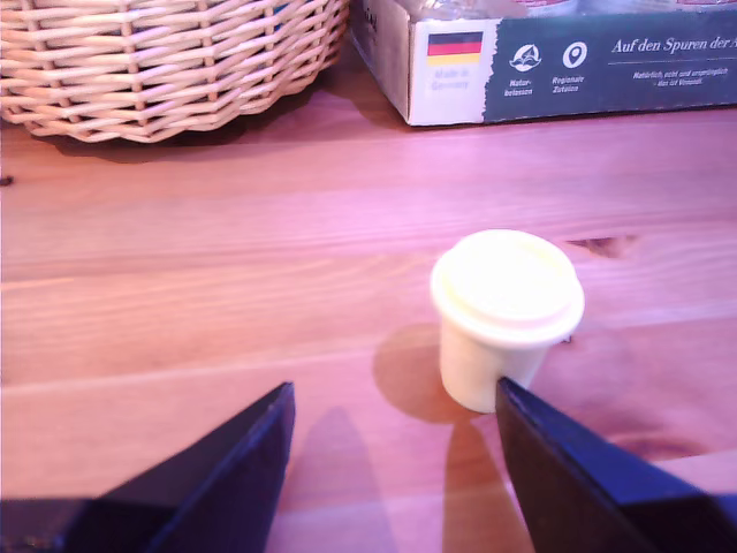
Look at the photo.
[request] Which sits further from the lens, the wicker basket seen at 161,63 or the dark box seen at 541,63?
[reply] The farther one is the dark box.
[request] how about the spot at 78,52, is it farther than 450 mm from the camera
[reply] No.
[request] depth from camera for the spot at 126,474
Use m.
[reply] 0.136 m from the camera.
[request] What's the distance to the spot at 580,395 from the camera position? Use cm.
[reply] Roughly 15.6 cm.
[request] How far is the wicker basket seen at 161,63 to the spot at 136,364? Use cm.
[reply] Roughly 13.3 cm.
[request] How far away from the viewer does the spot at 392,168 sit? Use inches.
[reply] Close to 10.1 in.
